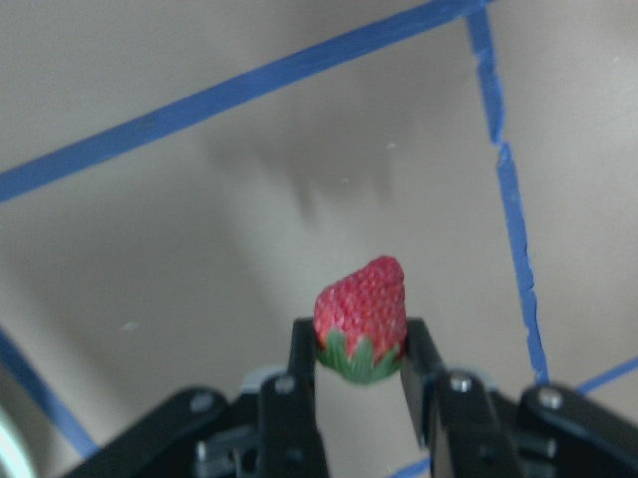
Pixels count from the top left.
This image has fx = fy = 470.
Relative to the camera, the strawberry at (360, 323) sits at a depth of 0.14 metres.
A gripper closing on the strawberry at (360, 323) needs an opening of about 0.03 metres.
